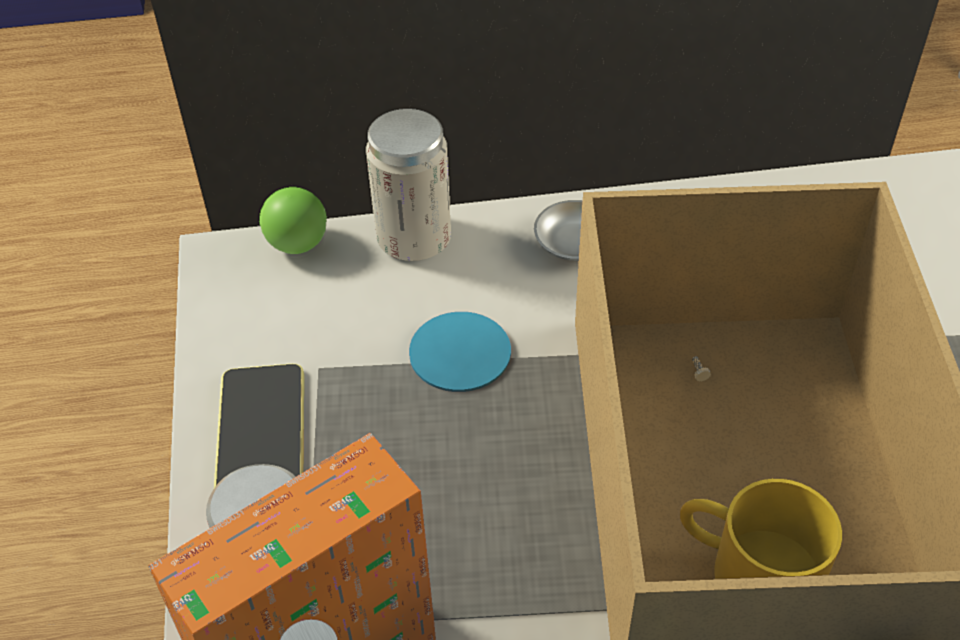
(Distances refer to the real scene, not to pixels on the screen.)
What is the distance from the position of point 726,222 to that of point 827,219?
89mm

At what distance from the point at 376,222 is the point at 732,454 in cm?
41.7

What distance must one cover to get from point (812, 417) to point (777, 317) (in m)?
0.117

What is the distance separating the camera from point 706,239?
1046mm

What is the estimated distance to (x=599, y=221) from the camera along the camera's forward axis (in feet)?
3.364

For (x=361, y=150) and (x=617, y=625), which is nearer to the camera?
(x=617, y=625)

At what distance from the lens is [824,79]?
150.0cm

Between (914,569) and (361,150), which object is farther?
(361,150)

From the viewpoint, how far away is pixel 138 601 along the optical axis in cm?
167.5

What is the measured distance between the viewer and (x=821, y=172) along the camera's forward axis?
1273 mm

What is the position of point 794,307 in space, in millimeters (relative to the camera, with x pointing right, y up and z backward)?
(298, 12, -1118)

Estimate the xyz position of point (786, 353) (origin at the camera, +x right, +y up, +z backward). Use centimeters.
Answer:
(28.6, -3.1, -110.2)

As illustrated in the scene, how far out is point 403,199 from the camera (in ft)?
3.692

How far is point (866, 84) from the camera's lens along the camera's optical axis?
151.6 centimetres

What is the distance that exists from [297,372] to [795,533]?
46.3 cm

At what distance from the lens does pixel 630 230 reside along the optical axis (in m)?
1.035

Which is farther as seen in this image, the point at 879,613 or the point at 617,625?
the point at 617,625
